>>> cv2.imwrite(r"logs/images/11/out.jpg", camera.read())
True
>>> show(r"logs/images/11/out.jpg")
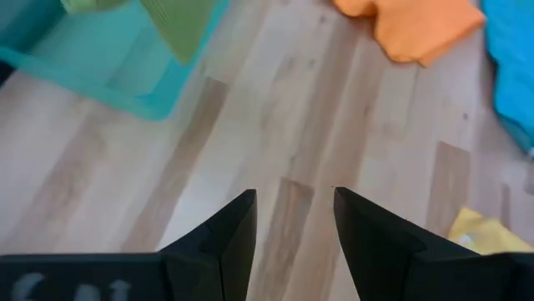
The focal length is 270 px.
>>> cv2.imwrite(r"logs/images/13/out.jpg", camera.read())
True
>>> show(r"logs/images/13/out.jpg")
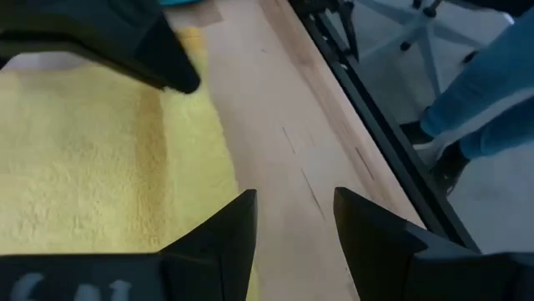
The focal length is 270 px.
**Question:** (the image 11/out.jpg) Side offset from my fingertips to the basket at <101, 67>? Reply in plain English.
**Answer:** Should be 19.9 centimeters to the left.

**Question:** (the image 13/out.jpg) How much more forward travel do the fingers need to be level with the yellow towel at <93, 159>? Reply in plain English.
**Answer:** 5.3 centimeters.

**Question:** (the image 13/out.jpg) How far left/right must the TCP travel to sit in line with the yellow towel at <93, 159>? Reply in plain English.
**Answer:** Approximately 11.6 centimeters to the left.

